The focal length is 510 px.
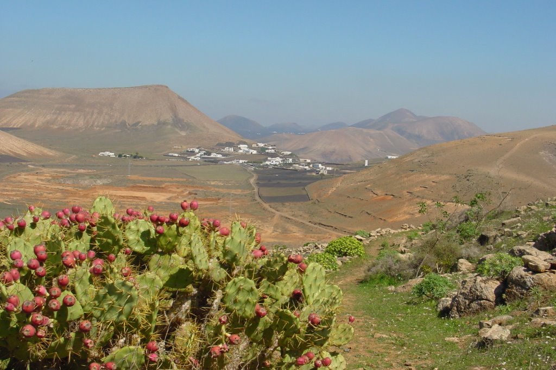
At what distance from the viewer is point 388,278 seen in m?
13.5

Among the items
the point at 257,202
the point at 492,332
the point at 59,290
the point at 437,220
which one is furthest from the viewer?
the point at 257,202

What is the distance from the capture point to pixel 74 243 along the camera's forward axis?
540cm

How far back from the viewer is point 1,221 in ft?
19.6

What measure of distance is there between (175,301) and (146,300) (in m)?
0.53

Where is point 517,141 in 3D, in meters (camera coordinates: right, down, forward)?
(22.89, -4.12, 48.22)

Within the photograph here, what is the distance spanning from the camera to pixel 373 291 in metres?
12.7

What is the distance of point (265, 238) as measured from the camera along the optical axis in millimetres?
32156

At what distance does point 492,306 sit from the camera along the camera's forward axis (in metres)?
8.50

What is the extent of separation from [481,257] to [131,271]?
1004 centimetres

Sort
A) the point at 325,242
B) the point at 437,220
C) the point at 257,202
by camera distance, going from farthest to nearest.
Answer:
the point at 257,202 > the point at 325,242 > the point at 437,220

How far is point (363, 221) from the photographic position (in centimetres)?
3762

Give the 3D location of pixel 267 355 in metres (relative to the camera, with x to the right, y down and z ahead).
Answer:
(-0.11, 1.76, 5.24)

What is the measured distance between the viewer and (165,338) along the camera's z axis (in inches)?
198

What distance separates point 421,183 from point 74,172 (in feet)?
155

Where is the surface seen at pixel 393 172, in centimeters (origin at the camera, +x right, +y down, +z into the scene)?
(1123, -118, 4894)

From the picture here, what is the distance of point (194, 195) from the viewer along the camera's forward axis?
50938mm

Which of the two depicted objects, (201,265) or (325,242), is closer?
(201,265)

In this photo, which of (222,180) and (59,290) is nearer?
(59,290)

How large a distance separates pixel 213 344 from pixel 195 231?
4.19 feet

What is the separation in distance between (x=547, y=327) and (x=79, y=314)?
577cm

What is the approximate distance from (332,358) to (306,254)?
14.7 m

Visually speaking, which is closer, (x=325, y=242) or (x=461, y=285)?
(x=461, y=285)
